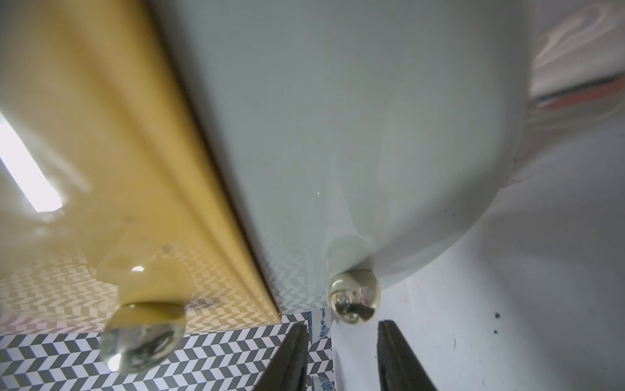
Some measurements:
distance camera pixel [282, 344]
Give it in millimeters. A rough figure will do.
75 mm
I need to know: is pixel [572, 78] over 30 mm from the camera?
yes
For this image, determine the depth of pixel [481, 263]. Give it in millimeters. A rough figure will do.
95 mm
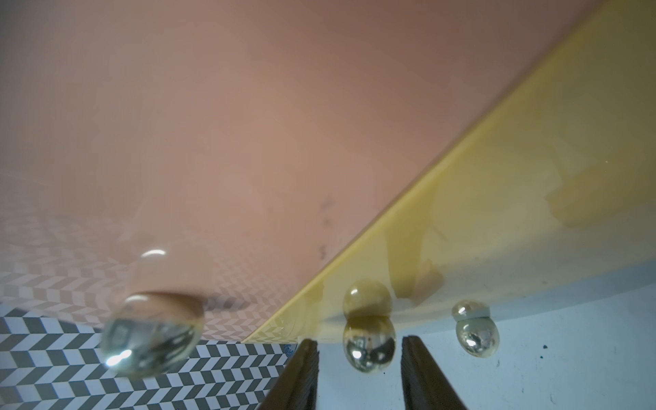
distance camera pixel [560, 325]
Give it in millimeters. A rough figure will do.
142 mm
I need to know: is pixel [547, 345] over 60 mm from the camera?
yes
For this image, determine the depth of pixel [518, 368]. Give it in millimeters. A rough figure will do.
156 mm
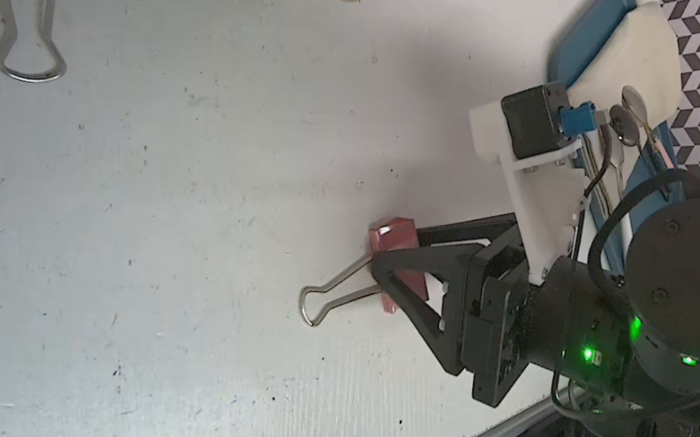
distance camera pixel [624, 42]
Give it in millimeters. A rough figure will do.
557 mm
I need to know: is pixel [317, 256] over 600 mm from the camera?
no
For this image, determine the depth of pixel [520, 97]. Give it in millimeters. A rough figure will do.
255 mm
